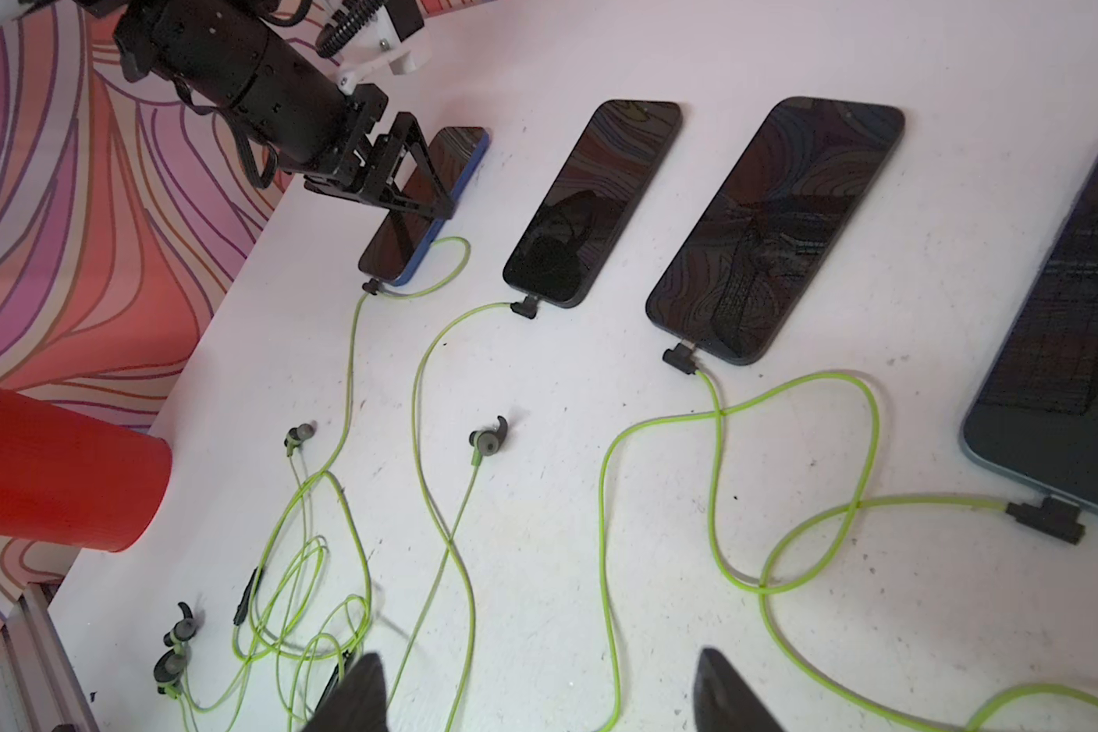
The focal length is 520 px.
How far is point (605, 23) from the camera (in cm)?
44.4
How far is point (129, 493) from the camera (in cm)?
47.2
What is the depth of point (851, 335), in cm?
24.9
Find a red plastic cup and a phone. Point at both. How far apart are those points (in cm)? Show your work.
Red plastic cup: pixel (3, 464), depth ≈ 40.7 cm
Phone: pixel (742, 269), depth ≈ 28.4 cm
Difference in the image plane ≈ 54.0 cm
Depth difference = 40.7 − 28.4 = 12.3 cm
Straight-line distance = √(difference in the image plane² + depth difference²) = √(54.0² + 12.3²) = 55.4 cm
